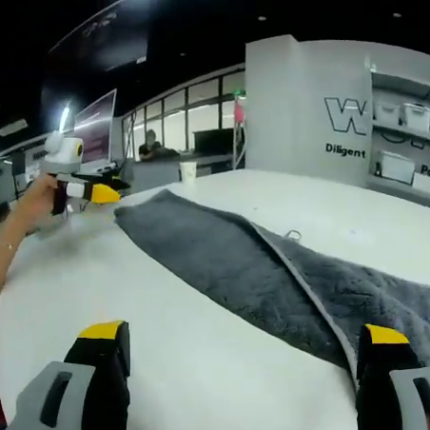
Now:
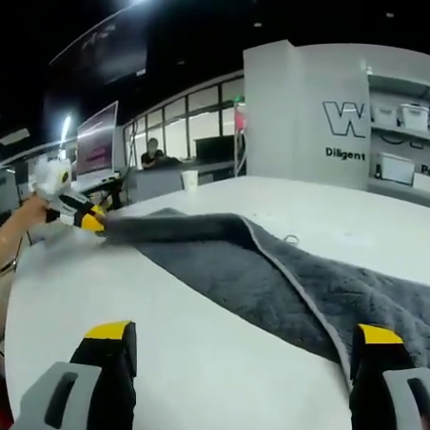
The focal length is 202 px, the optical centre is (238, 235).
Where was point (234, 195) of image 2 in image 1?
[233, 188]
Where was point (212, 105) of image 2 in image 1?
[212, 97]
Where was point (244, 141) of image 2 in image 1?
[243, 134]
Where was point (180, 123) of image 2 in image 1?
[179, 115]
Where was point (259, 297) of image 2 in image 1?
[262, 297]
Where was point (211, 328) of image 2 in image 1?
[211, 330]
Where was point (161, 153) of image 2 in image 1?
[159, 145]
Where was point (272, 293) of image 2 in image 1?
[276, 293]
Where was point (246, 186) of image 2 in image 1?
[246, 180]
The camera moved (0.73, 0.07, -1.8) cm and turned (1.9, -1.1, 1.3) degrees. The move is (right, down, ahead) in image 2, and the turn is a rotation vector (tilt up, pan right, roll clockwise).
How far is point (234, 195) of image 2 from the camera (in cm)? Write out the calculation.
Same point in image 1: (233, 188)
Lens distortion: small
With the camera's turn undone = (233, 188) rotated by (-1.9, 1.1, -1.3) degrees = (236, 195)
Shift in x = 236 − 234 = 2 px, too small to triangulate
Depth by eye ≈ 72.3 cm
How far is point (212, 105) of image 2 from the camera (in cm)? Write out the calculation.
Same point in image 1: (212, 97)
Lens distortion: too large to triangulate
Depth by eye ≈ 343.5 cm
